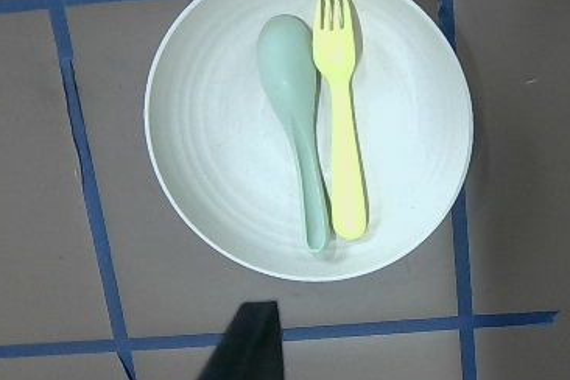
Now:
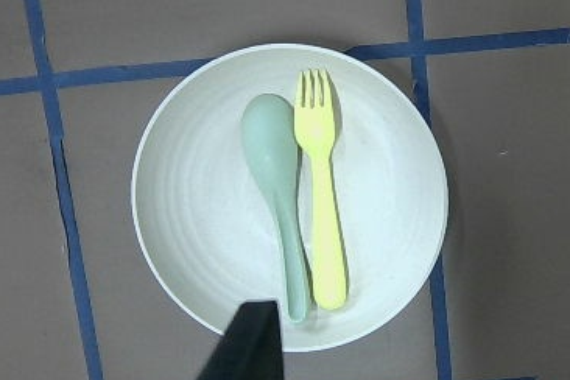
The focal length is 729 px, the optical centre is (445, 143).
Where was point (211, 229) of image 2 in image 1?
[227, 156]
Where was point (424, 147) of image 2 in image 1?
[448, 73]
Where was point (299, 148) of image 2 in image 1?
[318, 73]
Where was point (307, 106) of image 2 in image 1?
[326, 29]
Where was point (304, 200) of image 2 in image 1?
[323, 127]
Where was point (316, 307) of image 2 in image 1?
[336, 237]
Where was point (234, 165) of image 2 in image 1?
[250, 90]
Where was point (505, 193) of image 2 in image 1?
[532, 124]
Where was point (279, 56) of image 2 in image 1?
out of view
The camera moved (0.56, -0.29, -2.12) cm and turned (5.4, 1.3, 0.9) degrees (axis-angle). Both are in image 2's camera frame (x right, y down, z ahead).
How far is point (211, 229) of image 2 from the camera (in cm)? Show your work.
Same point in image 1: (227, 156)
Lens distortion: small
Without the rotation = (227, 156) rotated by (-5.4, -1.3, -0.9) degrees = (208, 229)
Shift in x = 208 - 211 = -3 px, too small to triangulate
Depth by eye ≈ 47.7 cm
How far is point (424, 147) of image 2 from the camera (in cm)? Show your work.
Same point in image 1: (448, 73)
Lens distortion: small
Without the rotation = (448, 73) rotated by (-5.4, -1.3, -0.9) degrees = (431, 142)
Shift in x = 431 - 424 = 7 px, too small to triangulate
Depth by eye ≈ 45.6 cm
